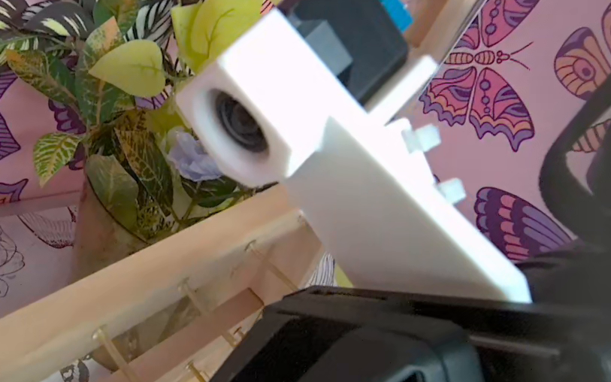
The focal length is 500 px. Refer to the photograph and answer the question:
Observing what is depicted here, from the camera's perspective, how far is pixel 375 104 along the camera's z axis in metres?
0.118

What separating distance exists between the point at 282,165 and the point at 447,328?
0.045 m

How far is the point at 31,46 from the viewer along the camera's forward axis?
347 millimetres

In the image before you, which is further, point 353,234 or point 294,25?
point 353,234

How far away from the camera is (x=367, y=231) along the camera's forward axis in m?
0.130

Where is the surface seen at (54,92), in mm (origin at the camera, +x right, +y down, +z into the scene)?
(-176, -67, 330)

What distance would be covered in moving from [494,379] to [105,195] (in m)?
0.265

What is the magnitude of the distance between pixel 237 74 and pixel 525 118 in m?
0.730

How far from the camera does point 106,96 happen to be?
0.300 meters

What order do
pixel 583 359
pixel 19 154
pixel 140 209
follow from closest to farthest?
pixel 583 359
pixel 140 209
pixel 19 154

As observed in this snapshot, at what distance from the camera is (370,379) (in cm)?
10.7

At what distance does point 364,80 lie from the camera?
0.117 m

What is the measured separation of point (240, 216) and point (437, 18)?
102 millimetres

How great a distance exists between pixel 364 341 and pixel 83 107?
0.252 metres

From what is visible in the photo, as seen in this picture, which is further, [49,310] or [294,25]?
[49,310]

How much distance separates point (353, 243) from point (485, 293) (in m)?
0.029

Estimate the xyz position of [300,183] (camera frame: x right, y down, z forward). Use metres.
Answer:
(-0.002, -0.002, 0.130)

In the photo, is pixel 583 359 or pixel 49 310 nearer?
pixel 583 359

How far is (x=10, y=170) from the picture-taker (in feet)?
1.521

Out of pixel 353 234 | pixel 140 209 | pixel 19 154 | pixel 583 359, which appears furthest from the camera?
pixel 19 154

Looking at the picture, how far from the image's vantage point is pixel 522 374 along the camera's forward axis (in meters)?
0.111

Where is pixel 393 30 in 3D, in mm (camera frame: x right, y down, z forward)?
(17, -32, 120)

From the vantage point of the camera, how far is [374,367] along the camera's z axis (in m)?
0.109
